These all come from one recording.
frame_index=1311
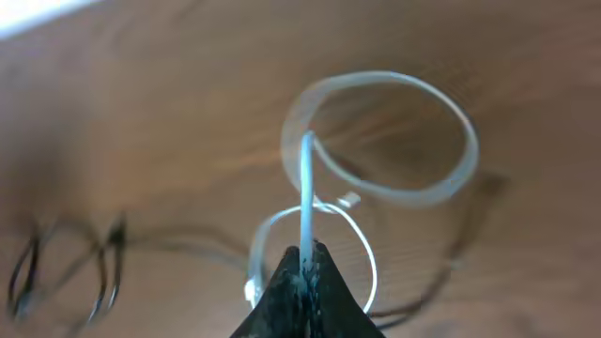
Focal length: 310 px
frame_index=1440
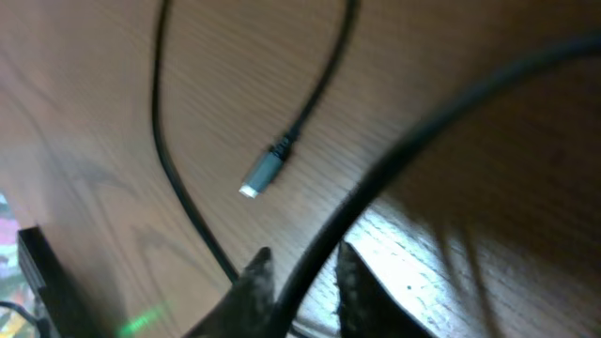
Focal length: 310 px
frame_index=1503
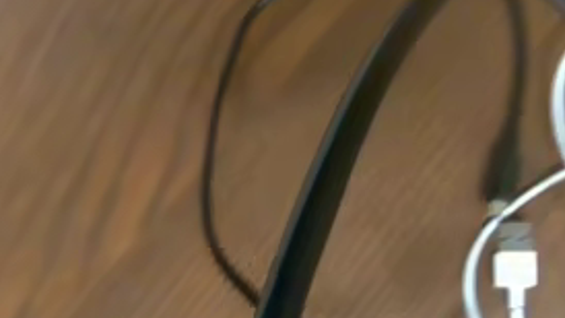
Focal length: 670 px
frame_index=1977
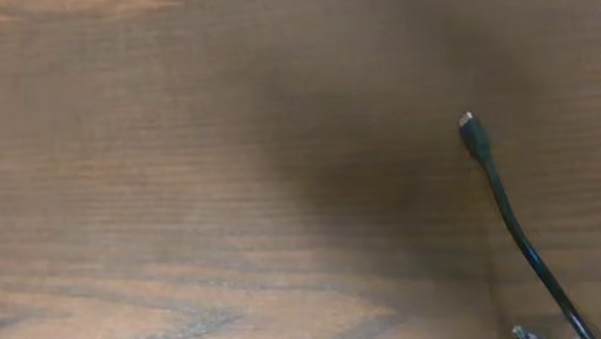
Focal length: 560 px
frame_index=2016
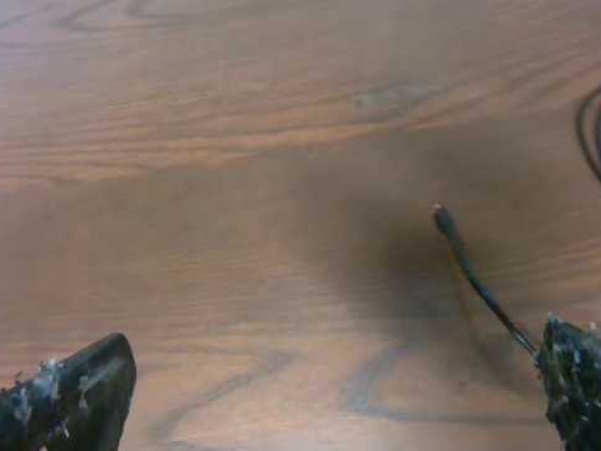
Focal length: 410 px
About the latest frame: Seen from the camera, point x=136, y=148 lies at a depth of 40.7 cm.
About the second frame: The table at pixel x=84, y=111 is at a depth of 26.8 cm.
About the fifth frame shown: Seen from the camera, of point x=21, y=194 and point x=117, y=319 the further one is point x=21, y=194.
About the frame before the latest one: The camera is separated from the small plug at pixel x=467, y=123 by 30.8 cm.
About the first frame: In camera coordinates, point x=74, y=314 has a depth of 34.9 cm.
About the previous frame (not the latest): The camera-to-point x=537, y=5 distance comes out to 33.2 cm.
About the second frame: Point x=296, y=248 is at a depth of 14.6 cm.
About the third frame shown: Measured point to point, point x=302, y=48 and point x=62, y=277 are 16.2 cm apart.
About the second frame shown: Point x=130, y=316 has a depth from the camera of 26.7 cm.
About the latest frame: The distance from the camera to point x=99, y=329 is 33.3 cm.
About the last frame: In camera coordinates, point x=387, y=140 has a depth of 35.4 cm.
